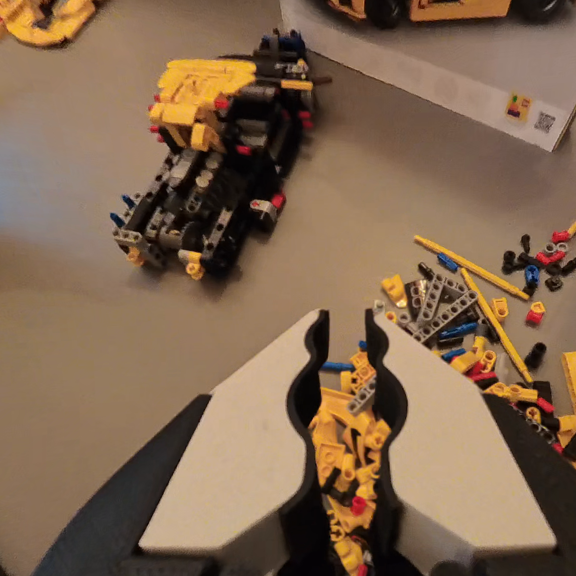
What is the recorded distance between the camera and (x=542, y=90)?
283 millimetres

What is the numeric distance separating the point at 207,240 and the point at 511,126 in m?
0.244

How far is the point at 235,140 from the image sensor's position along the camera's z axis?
0.988 ft

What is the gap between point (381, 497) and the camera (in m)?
0.067

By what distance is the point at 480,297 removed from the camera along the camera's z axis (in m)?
0.248

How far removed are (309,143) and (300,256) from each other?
107mm

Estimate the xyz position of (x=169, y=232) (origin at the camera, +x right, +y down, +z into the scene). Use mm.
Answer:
(-79, -34, 310)

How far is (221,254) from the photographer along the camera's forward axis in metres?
0.294

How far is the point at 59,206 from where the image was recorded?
37.4cm

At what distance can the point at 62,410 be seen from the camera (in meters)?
0.281

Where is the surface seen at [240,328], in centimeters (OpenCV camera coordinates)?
(-3.1, 3.0, 28.3)

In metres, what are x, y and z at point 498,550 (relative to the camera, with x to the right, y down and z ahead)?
(0.032, 0.040, 0.052)

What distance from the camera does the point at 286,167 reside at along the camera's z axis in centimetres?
34.1

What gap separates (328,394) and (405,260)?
0.363 ft

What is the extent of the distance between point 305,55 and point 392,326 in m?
0.346

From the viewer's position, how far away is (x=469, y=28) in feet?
0.973
